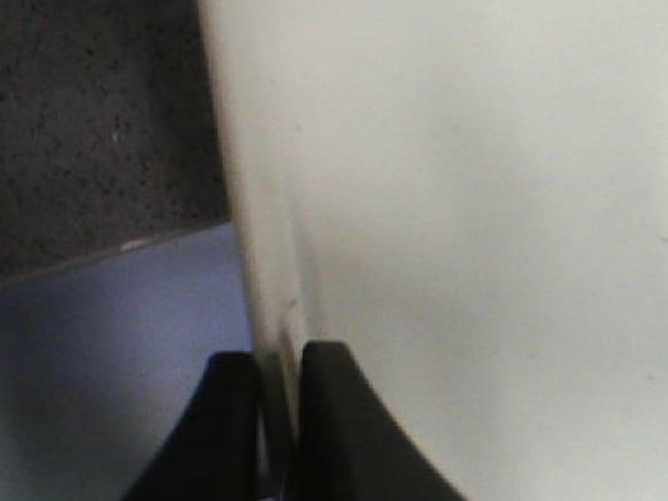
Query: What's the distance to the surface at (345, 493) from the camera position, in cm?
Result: 8.2 centimetres
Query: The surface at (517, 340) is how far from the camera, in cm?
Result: 16.6 centimetres
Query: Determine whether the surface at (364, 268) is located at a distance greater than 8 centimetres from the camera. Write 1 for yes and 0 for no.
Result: 1
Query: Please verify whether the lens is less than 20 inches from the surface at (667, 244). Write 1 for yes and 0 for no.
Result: 1
